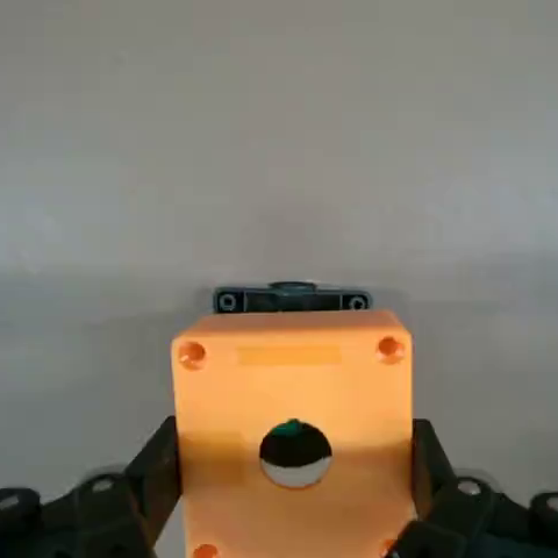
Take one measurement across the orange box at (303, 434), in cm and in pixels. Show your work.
True span ≈ 6.9 cm
Edge pixels: (179, 436), (410, 433)
Span in the image = √((410 − 179)² + (436 − 433)²) = 231 px
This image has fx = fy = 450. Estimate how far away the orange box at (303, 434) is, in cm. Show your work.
Distance = focal length × true span / span in the image = 450 × 6.9 / 231 = 13.4 cm
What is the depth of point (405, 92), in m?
0.223
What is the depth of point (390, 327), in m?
0.136
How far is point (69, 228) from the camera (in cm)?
21.5
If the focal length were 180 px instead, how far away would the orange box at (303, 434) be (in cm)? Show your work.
Distance = focal length × true span / span in the image = 180 × 6.9 / 231 = 5.4 cm
